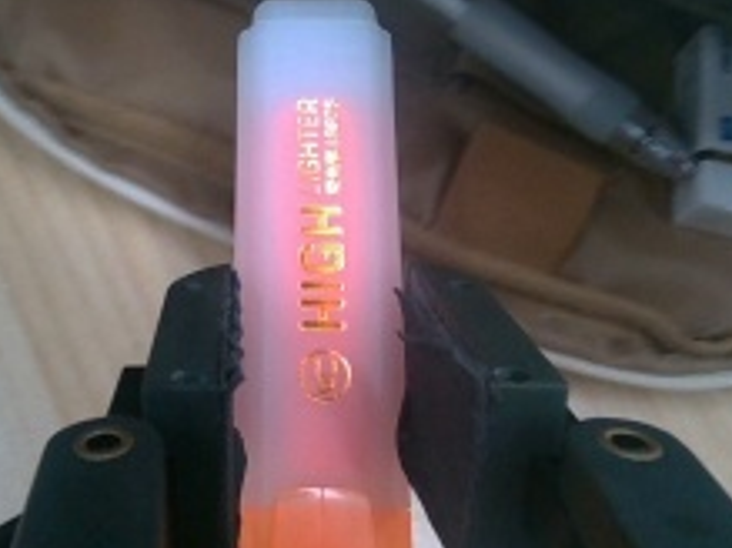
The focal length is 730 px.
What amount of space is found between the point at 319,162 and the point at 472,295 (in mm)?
25

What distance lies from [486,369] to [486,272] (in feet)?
0.26

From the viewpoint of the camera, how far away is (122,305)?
0.475 feet

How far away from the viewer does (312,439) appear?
0.08 meters

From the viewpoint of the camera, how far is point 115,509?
56 mm

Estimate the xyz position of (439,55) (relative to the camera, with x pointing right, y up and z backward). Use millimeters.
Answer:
(16, 48, -165)

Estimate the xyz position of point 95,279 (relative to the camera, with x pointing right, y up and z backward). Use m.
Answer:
(-0.057, -0.001, -0.146)

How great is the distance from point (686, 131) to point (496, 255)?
0.05 m

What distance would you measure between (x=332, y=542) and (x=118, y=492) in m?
0.03

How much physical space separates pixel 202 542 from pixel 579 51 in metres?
0.14

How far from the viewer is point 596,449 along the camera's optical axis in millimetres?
70

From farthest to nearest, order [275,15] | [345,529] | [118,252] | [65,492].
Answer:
[118,252], [275,15], [345,529], [65,492]

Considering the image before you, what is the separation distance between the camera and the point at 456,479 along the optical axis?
7.6 centimetres

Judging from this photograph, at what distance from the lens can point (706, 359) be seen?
0.16m

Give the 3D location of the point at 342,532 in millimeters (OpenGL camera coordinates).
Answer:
(-3, -28, -78)

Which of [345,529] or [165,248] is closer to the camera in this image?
[345,529]

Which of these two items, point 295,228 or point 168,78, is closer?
point 295,228

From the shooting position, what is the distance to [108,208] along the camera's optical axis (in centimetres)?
15.2

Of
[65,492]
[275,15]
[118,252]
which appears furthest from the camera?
[118,252]

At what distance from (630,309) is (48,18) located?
0.14 metres

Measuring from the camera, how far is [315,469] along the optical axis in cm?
8.1

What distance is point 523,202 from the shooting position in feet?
0.50
